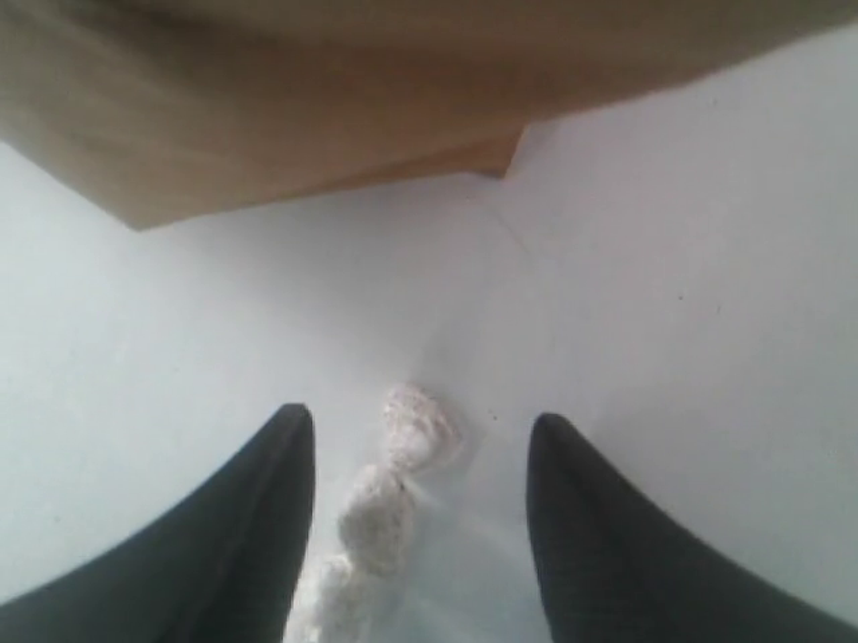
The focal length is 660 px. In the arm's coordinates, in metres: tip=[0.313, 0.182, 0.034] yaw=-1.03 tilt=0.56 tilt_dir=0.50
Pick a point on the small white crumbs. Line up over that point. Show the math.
Small white crumbs: pixel (381, 504)
Where the gripper would land: (419, 463)
Error right in the picture ≈ -0.008 m
Error up in the picture ≈ -0.008 m
Picture right, in the arm's axes = (cos(yaw), sin(yaw)) = (cos(-1.03), sin(-1.03)) = (0.515, -0.857)
Picture up, in the arm's axes = (-sin(yaw), cos(yaw)) = (0.857, 0.515)
Move = error right × picture right + error up × picture up = -0.008 × (0.515, -0.857) + (-0.008) × (0.857, 0.515) = (-0.011, 0.003) m
Goal = tip + move = (0.313, 0.182) + (-0.011, 0.003) = (0.302, 0.185) m
Length of the move = √((-0.011)² + 0.003²) = 0.011 m
Lined up to begin with (within 0.02 m)? 0.011 < 0.02, so yes
